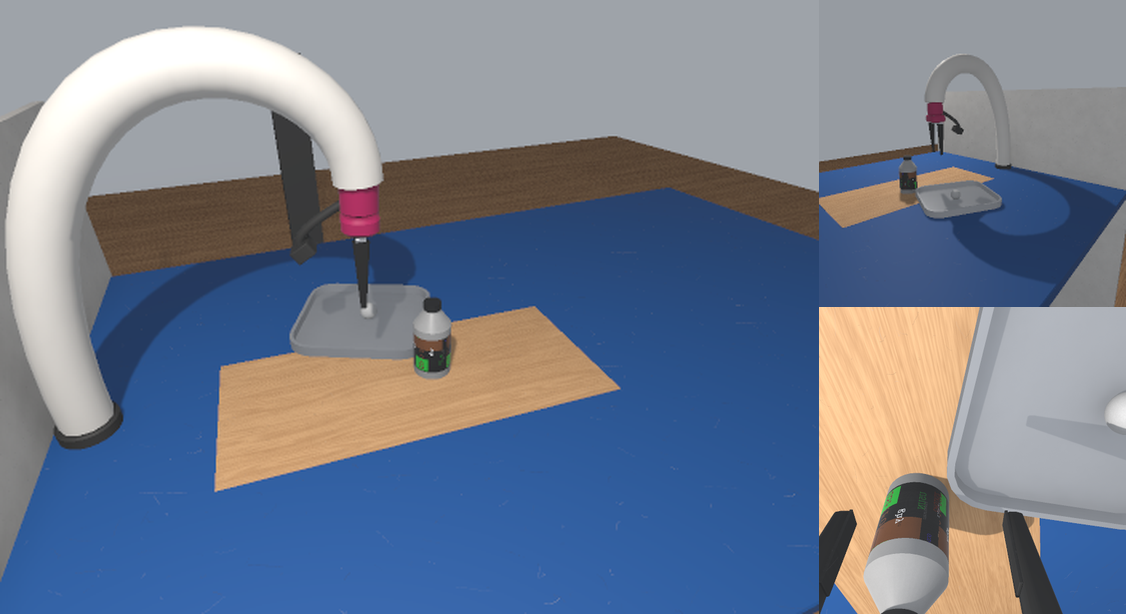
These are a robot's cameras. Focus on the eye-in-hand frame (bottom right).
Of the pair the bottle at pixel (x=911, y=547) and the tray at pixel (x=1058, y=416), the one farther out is the tray.
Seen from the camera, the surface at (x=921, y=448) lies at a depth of 25.3 cm.
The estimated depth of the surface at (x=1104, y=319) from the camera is 20.1 cm.
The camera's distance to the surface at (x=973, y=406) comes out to 23.0 cm.
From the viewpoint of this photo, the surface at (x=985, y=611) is 42.3 cm away.
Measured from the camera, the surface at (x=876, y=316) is 19.0 cm away.
